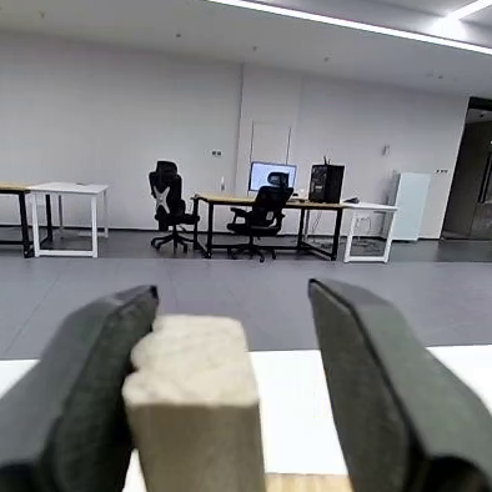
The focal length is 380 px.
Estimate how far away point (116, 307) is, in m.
0.077
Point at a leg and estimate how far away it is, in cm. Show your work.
Location: (196, 460)
Endpoints: (135, 442), (261, 433)
Size in the image = √((261 − 135)² + (442 − 433)²) = 126 px
Real size ≈ 2.4 cm
Distance = focal length × real size ÷ size in the image = 380 × 2.4 ÷ 126 = 7.2 cm
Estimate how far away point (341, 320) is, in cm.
7.8
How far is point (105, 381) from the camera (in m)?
0.068
